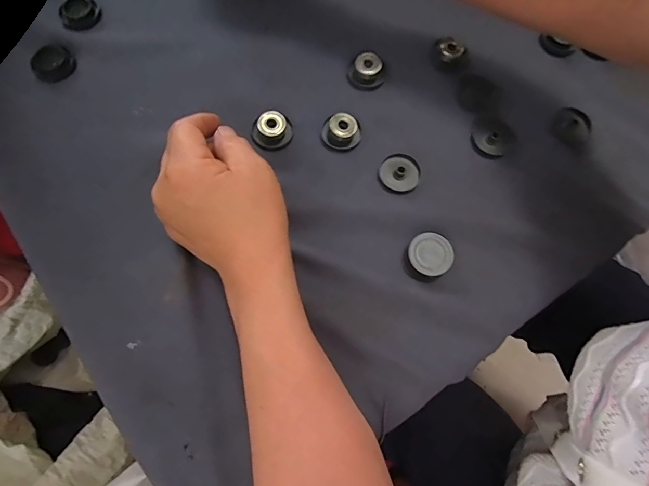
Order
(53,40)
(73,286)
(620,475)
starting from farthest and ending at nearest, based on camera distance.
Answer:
(53,40)
(73,286)
(620,475)

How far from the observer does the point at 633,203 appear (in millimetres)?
310

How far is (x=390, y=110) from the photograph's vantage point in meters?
0.331

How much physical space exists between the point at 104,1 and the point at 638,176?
0.482m

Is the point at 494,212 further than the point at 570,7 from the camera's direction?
Yes

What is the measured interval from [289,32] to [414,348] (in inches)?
11.04

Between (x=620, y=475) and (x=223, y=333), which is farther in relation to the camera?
(x=223, y=333)

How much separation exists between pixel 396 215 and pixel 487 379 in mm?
609

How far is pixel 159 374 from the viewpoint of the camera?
0.850 ft

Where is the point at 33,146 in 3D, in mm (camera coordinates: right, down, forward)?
(-223, -74, 305)

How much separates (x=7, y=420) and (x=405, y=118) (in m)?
0.585

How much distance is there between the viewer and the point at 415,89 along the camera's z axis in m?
0.338

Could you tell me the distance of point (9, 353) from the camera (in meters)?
0.537

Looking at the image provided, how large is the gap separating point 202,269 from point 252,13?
229 millimetres

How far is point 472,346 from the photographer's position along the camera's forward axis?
26.6cm

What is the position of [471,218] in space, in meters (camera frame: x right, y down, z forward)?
(0.110, -0.018, 0.294)

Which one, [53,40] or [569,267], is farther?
[53,40]

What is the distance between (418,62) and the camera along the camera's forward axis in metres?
0.347

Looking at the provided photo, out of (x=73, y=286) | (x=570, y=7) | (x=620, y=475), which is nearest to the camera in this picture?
(x=620, y=475)

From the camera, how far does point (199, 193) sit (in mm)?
229

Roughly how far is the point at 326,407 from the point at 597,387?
6.60 inches

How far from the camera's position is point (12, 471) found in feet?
1.417

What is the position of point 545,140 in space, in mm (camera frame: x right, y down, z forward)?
(183, -84, 325)
